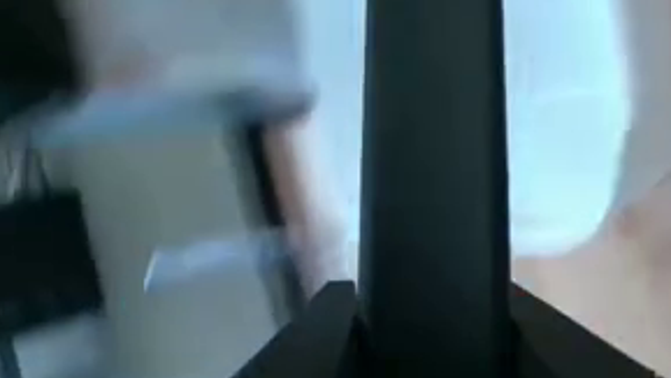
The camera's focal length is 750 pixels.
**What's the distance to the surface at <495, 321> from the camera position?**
about 86 millimeters

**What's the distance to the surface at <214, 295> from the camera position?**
about 2289 millimeters

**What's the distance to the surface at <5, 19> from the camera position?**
about 270 millimeters

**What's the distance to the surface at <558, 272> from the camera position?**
about 359 millimeters

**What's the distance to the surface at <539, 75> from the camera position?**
about 335 millimeters

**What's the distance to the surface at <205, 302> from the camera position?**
about 2342 millimeters

